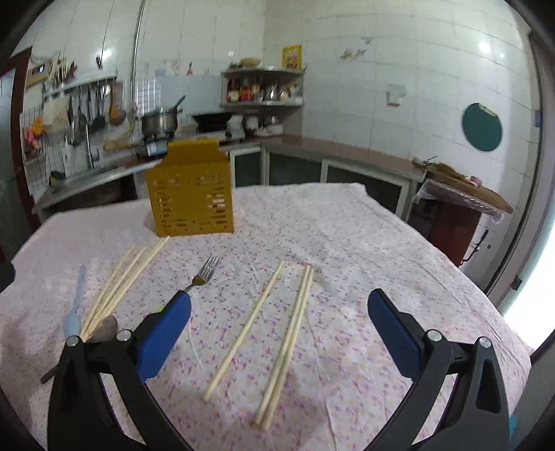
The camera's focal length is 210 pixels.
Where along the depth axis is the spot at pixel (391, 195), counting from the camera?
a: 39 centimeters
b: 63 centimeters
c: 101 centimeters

c

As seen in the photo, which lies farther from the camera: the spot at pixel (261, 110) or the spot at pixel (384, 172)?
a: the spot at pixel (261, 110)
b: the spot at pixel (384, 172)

a

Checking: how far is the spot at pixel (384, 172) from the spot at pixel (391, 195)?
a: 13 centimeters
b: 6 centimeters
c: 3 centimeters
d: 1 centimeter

a

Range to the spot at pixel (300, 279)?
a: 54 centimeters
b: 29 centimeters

b

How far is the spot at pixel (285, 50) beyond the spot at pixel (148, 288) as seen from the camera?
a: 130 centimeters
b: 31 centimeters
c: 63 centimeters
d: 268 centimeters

a

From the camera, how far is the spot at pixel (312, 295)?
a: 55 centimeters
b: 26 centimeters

b

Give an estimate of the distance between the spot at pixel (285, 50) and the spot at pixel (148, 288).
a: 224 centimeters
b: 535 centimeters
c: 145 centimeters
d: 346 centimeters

a

